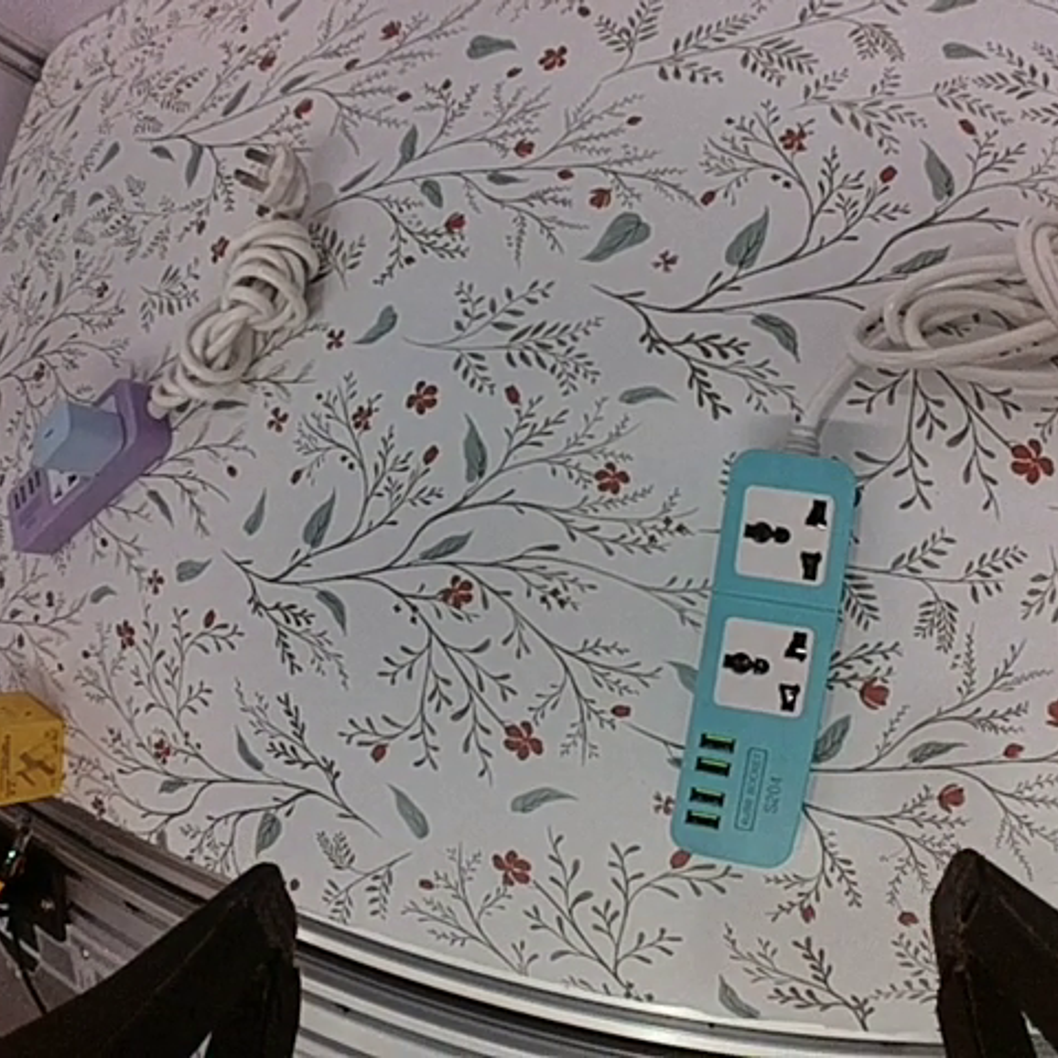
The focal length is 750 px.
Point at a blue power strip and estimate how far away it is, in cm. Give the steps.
Position in the image: (785, 538)
Endpoints: (703, 647), (827, 668)
Apparent size = sqrt((827 - 703)^2 + (668 - 647)^2) = 126 px
Physical size ≈ 4.7 cm
Depth = focal length * physical size / apparent size = 750 * 4.7 / 126 = 28.0 cm
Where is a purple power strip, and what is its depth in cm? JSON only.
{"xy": [51, 505], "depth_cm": 39.8}
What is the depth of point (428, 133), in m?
0.372
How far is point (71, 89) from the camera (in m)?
0.508
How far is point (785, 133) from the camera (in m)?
0.316
